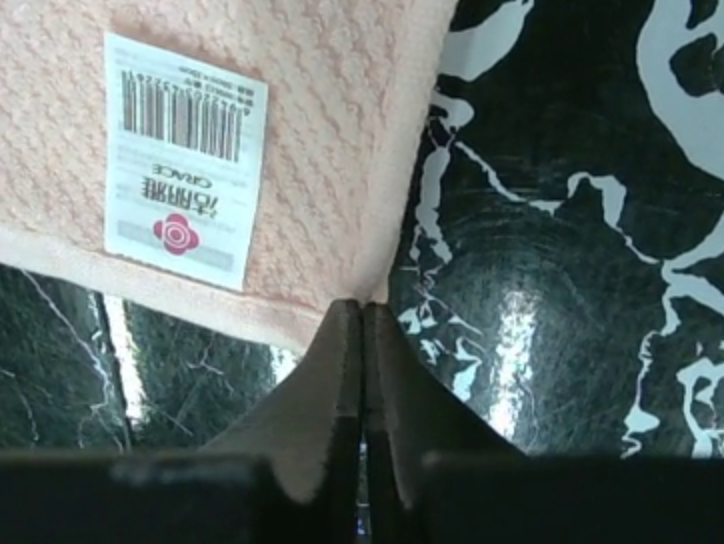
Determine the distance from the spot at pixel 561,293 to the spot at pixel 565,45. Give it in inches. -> Around 2.0 in.
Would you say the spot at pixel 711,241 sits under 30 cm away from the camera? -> Yes
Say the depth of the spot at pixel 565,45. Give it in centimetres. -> Close to 12.3 cm.
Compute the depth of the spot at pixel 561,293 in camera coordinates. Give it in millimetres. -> It's roughly 154 mm from the lens.
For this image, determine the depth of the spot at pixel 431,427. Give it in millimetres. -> It's about 89 mm away.
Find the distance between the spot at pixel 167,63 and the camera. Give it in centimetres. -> The depth is 13.6 cm.
